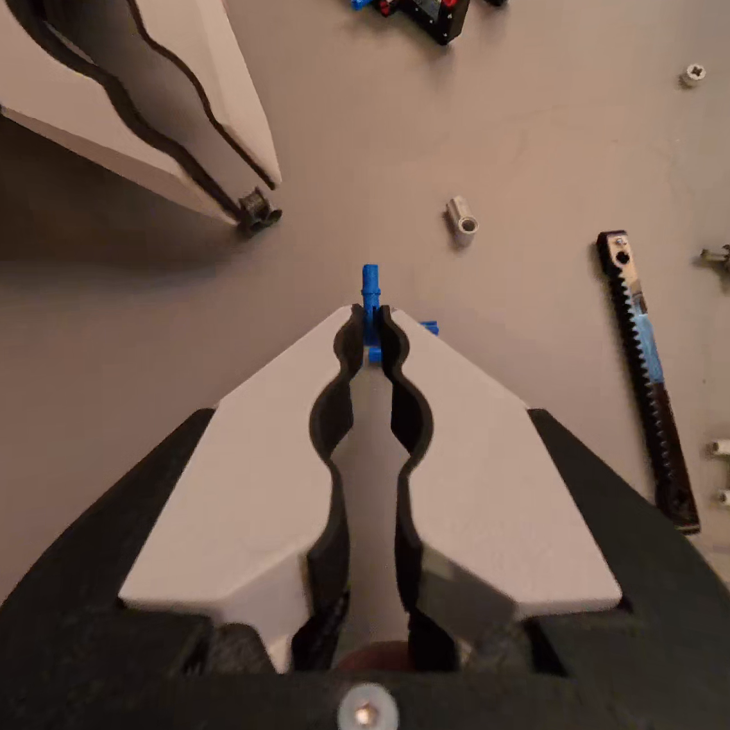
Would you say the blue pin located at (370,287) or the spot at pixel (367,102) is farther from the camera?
the spot at pixel (367,102)

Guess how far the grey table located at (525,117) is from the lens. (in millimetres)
199 mm

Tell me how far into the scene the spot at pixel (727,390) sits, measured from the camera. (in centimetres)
17 cm

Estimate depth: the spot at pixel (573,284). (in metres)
0.18 m

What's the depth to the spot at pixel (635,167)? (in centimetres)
19 cm

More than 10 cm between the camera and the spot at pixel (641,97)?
yes

